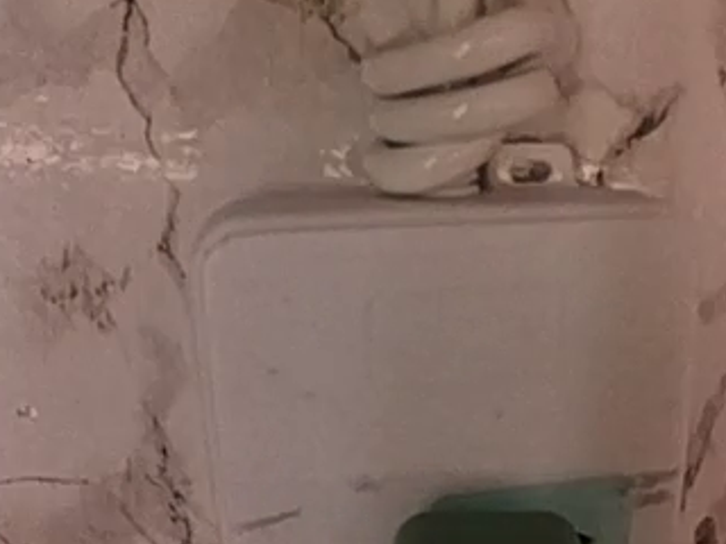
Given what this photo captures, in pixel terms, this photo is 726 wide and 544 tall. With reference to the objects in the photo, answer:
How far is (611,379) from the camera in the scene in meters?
0.105

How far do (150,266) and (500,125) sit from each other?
2.52 inches

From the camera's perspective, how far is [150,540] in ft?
0.471

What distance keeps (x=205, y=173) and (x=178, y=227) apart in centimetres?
1.0

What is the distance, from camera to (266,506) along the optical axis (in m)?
0.112

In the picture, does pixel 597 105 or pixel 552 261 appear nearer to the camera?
pixel 552 261

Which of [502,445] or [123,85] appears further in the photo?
[123,85]

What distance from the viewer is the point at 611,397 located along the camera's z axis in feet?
0.347

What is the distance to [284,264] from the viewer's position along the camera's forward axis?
105 mm

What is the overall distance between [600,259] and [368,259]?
0.031m

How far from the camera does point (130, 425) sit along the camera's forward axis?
13.9 centimetres

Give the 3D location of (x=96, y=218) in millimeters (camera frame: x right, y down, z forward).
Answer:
(-47, -9, 132)

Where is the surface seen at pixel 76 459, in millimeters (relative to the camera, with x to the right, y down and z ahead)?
(-55, 34, 139)

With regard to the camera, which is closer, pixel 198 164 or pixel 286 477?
pixel 286 477

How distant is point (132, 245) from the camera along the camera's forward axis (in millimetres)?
133

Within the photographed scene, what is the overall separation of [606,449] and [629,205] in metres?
0.035

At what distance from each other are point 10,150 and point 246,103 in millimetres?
43

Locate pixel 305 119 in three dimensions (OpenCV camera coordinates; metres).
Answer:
(-0.010, -0.026, 0.133)

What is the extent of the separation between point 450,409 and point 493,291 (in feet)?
0.057

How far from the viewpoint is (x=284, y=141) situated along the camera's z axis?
0.133 m

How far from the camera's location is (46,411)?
5.38 inches
